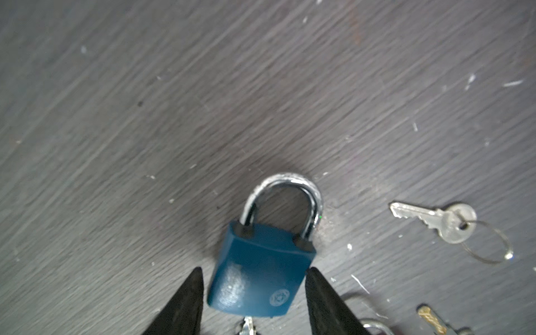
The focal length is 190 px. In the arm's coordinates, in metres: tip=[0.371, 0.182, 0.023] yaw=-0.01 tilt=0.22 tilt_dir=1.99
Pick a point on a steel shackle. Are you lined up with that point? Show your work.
Steel shackle: at (287, 178)
Spot straight below the gripper: (255, 276)
Offset right in the picture ~ 0.015 m
Offset up in the picture ~ 0.046 m
Picture right, in the arm's axes = (cos(yaw), sin(yaw)) = (cos(-0.01), sin(-0.01)) = (1.000, -0.010)
Picture up, in the arm's axes = (-sin(yaw), cos(yaw)) = (0.010, 1.000)
Move = offset right * picture right + offset up * picture up = 0.015 * (1.000, -0.010) + 0.046 * (0.010, 1.000) = (0.015, 0.046) m
Goal = tip + move = (0.371, 0.182) + (0.015, 0.046) = (0.386, 0.228) m
Distance to move = sqrt(0.015**2 + 0.046**2) = 0.048 m
Lined up (within 0.02 m)? 0.048 >= 0.02, so no
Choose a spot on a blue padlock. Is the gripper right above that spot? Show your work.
Blue padlock: at (267, 256)
Spot straight below the gripper: (255, 276)
Offset right in the picture ~ 0.006 m
Offset up in the picture ~ 0.017 m
Picture right, in the arm's axes = (cos(yaw), sin(yaw)) = (cos(-0.01), sin(-0.01)) = (1.000, -0.010)
Picture up, in the arm's axes = (-sin(yaw), cos(yaw)) = (0.010, 1.000)
Move = offset right * picture right + offset up * picture up = 0.006 * (1.000, -0.010) + 0.017 * (0.010, 1.000) = (0.006, 0.017) m
Goal = tip + move = (0.371, 0.182) + (0.006, 0.017) = (0.377, 0.199) m
Distance to move = sqrt(0.006**2 + 0.017**2) = 0.018 m
Lined up (within 0.02 m)? 0.018 < 0.02, so yes
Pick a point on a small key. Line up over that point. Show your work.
Small key: at (453, 222)
Spot straight below the gripper: (255, 276)
Offset right in the picture ~ 0.098 m
Offset up in the picture ~ 0.025 m
Picture right, in the arm's axes = (cos(yaw), sin(yaw)) = (cos(-0.01), sin(-0.01)) = (1.000, -0.010)
Picture up, in the arm's axes = (-sin(yaw), cos(yaw)) = (0.010, 1.000)
Move = offset right * picture right + offset up * picture up = 0.098 * (1.000, -0.010) + 0.025 * (0.010, 1.000) = (0.098, 0.024) m
Goal = tip + move = (0.371, 0.182) + (0.098, 0.024) = (0.469, 0.206) m
Distance to move = sqrt(0.098**2 + 0.024**2) = 0.101 m
Already lined up (within 0.02 m)? 0.101 >= 0.02, so no
